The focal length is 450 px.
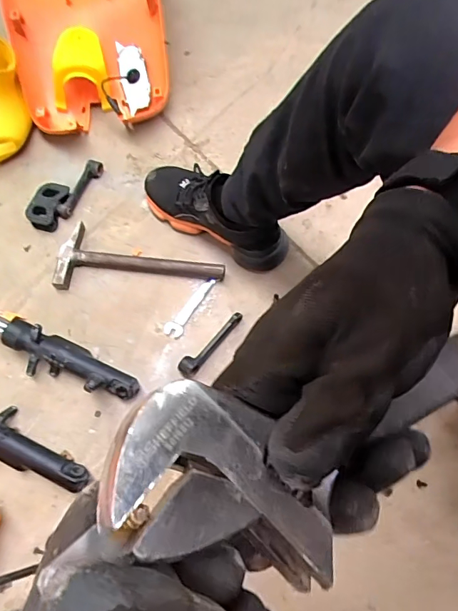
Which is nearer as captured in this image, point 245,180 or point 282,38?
point 245,180

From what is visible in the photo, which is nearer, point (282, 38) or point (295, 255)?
point (295, 255)

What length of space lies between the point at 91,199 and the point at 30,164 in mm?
164

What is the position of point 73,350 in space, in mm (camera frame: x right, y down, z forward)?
(-231, 67, 670)

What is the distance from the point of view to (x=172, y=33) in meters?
0.980

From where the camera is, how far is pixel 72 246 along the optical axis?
762 mm

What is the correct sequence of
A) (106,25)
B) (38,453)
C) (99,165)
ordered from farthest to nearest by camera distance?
(106,25) > (99,165) > (38,453)

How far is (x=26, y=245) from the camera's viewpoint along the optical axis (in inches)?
31.26

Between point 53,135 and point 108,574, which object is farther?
point 53,135

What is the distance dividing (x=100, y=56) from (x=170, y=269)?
19.08 inches

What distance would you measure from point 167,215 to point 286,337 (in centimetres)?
64.4

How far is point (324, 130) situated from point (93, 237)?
1.675ft

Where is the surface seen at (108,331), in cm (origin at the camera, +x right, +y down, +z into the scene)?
(-19.2, 4.1, 71.6)

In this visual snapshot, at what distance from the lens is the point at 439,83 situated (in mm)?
292

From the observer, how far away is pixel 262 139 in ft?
1.698

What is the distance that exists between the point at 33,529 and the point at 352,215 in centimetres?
66.3

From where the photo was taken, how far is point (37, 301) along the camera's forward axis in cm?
74.6

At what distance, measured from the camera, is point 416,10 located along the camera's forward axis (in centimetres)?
30.1

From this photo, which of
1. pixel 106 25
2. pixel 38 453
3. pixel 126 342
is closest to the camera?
pixel 38 453

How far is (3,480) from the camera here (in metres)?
0.643

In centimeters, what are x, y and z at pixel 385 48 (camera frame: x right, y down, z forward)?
(10.7, -17.6, 30.0)

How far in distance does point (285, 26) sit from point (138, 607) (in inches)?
45.68

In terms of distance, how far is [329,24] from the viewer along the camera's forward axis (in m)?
0.981
